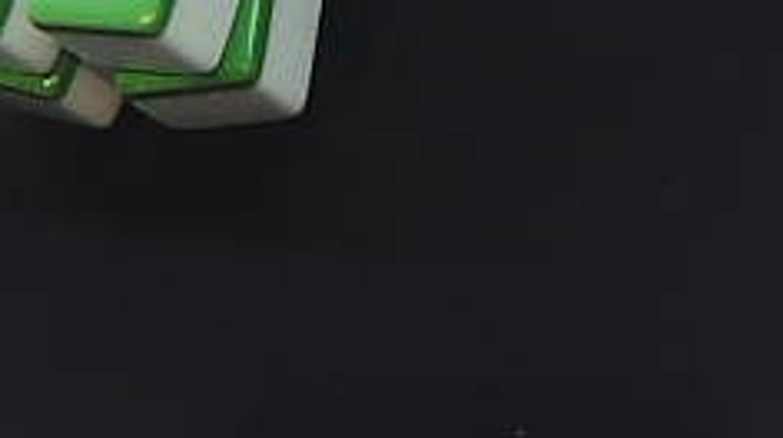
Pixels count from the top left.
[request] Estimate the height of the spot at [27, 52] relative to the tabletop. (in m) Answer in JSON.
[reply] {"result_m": 0.036}
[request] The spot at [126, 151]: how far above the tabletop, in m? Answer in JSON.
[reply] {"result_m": 0.000}
